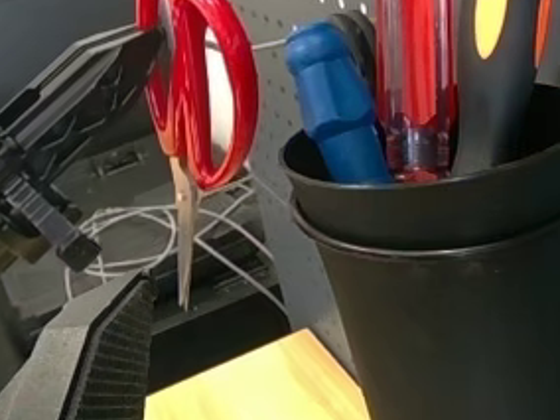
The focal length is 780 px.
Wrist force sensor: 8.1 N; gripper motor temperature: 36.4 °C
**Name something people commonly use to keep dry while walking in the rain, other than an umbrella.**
A raincoat.

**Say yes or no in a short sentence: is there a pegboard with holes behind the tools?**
Yes, a grey board with small holes is visible behind the tools.

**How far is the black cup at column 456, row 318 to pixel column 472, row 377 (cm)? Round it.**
2

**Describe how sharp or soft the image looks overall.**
The image looks somewhat soft, with fine details slightly blurred.

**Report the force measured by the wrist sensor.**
The wrist force sensor reads 8.1 N.

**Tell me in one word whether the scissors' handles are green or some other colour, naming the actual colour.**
Red.

